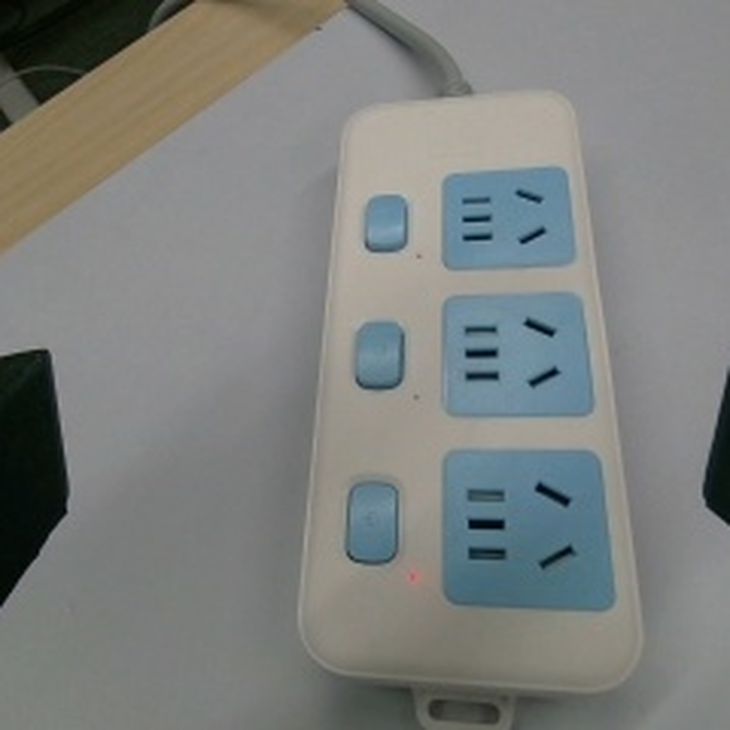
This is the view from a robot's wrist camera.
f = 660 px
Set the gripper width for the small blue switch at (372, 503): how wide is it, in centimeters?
1.1 cm

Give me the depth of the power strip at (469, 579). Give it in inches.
5.5 in

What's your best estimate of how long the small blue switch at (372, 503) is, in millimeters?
18 mm

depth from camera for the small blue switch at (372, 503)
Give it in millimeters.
152 mm

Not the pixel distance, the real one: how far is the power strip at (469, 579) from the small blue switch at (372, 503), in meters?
0.027 m

